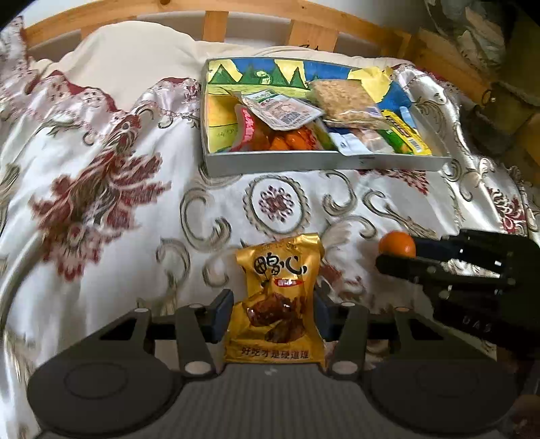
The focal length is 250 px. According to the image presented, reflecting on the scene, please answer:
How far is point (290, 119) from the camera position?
0.856 ft

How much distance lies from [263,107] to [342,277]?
223 millimetres

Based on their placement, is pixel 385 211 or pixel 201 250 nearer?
pixel 201 250

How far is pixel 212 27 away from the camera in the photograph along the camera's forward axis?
36.5 centimetres

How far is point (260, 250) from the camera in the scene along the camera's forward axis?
164 millimetres

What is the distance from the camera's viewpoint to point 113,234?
184 mm

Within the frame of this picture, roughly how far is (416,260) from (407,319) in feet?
0.30

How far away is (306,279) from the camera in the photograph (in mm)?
155

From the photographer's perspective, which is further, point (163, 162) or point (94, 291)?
point (163, 162)

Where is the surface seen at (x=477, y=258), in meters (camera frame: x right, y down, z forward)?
(0.172, 0.020, 0.158)

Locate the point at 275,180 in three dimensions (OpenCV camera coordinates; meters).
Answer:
(0.003, -0.059, 0.266)

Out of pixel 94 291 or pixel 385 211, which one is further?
pixel 385 211

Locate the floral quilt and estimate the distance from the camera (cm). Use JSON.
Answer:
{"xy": [102, 189], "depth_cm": 20.2}

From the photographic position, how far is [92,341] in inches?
2.40

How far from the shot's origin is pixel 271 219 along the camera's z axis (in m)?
0.24

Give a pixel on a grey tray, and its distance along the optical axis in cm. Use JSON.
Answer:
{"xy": [303, 160], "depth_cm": 26.2}

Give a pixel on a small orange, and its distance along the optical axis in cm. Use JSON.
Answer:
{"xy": [395, 241], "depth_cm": 18.5}

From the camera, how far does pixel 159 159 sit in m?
0.24

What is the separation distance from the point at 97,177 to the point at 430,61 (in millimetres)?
772

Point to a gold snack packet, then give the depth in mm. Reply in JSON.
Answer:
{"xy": [276, 296], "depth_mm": 148}

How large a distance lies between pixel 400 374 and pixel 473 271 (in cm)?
27.2
